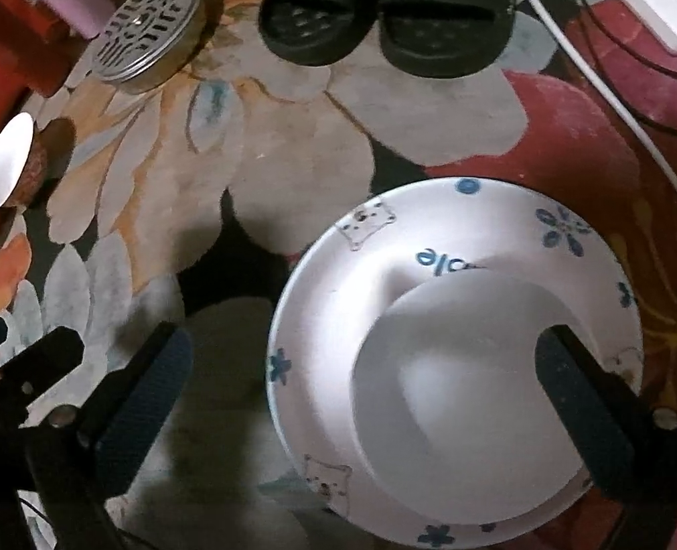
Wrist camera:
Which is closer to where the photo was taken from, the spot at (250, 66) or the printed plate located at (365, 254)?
The printed plate located at (365, 254)

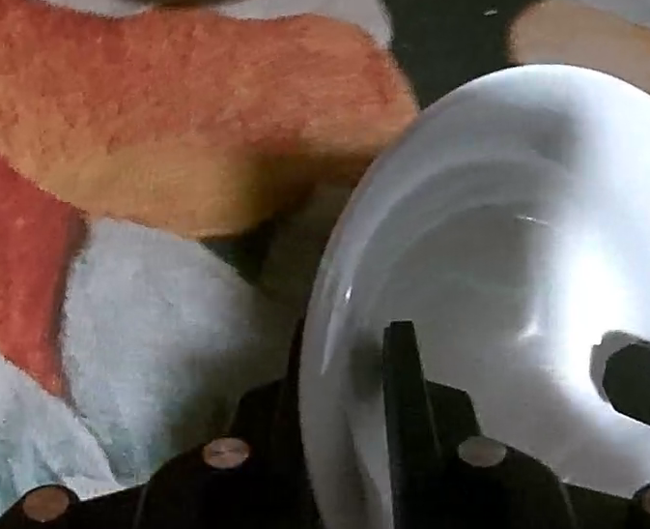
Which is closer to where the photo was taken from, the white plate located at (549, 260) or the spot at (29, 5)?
The white plate located at (549, 260)

